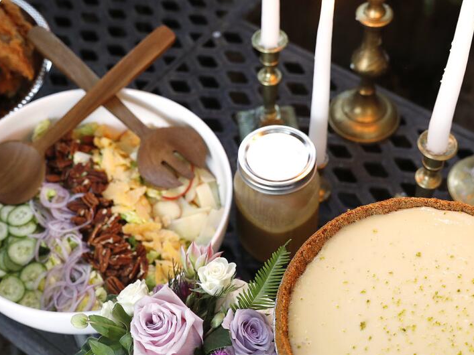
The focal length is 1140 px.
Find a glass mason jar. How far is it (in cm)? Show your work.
Pixel: (276, 190)
Opposite edges: (267, 258), (279, 124)
Size in the image = sqrt((279 - 267)^2 + (258 - 124)^2) = 135 px
True size ≈ 12.0 cm
Distance from the camera = focal length * true size / size in the image = 1140 * 12.0 / 135 = 101.3 cm
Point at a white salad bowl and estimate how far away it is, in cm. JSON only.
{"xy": [22, 130], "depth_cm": 116.2}
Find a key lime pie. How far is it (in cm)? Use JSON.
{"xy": [433, 339], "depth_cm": 87.7}
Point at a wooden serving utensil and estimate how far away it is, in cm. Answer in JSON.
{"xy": [27, 159], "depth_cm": 113.0}
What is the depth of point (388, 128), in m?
1.214
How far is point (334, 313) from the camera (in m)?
0.889
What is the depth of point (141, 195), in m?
1.116
